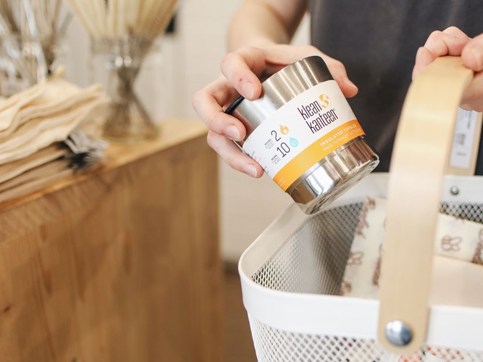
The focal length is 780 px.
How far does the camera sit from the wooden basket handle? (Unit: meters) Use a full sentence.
In camera coordinates, the wooden basket handle has a depth of 0.484 m.

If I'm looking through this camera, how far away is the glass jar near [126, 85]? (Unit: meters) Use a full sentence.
Measured from the camera, the glass jar near [126, 85] is 1.048 m away.

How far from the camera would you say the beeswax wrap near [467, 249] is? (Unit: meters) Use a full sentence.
Measured from the camera, the beeswax wrap near [467, 249] is 0.719 m away.

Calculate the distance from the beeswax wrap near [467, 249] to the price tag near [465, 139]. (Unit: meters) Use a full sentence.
Measured point to point, the beeswax wrap near [467, 249] and the price tag near [465, 139] are 0.110 m apart.

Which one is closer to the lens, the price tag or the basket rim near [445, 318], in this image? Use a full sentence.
Of the price tag and the basket rim near [445, 318], the one in front from the camera's view is the basket rim.

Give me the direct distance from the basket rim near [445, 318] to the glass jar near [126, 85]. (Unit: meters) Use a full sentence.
The Euclidean distance from the basket rim near [445, 318] to the glass jar near [126, 85] measures 0.679 m.

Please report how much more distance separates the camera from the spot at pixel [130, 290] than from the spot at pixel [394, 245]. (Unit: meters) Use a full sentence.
The difference in camera distance, the spot at pixel [130, 290] minus the spot at pixel [394, 245], is 0.502 m.

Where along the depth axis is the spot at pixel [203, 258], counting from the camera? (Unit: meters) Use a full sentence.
The z-distance from the camera to the spot at pixel [203, 258] is 1.218 m.

